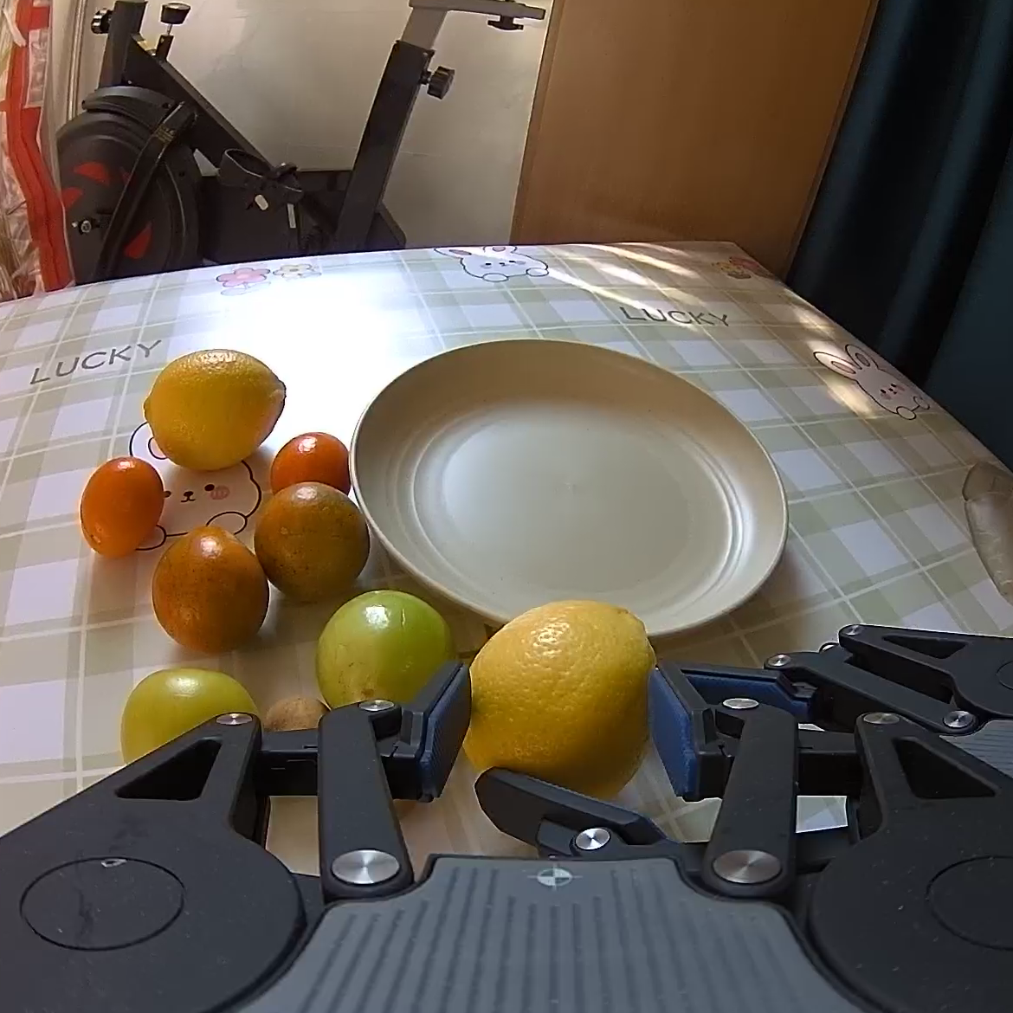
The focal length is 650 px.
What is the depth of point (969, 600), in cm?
29.3
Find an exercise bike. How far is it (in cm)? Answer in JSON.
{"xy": [162, 186], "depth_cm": 87.7}
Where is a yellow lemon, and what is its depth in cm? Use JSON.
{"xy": [215, 405], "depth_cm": 24.1}
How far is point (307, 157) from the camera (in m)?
1.132
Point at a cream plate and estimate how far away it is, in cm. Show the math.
Location: (523, 475)
Edges: (352, 468), (784, 501)
Size in pixels = √((784 - 352)² + (501 - 468)²) = 433 px
Real size ≈ 18.8 cm
Distance = focal length × real size / size in pixels = 650 × 18.8 / 433 = 28.2 cm
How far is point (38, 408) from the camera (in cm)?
27.8
